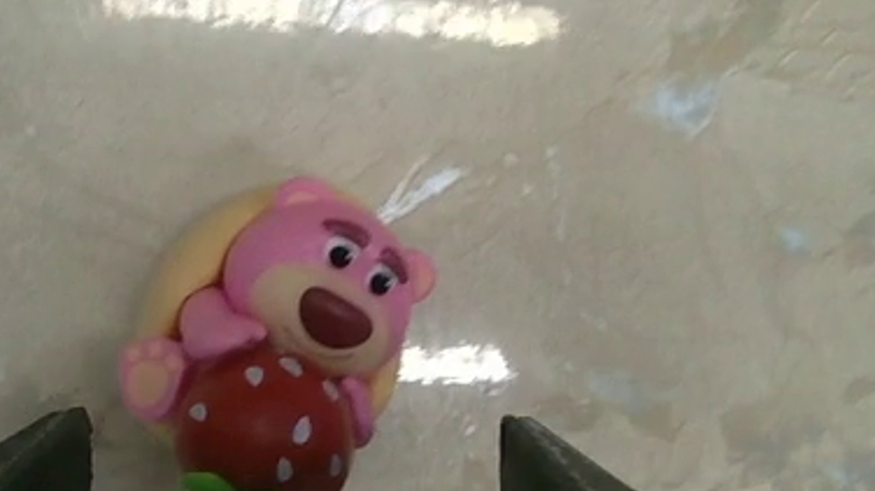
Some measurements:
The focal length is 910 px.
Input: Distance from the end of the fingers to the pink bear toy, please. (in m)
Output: 0.028
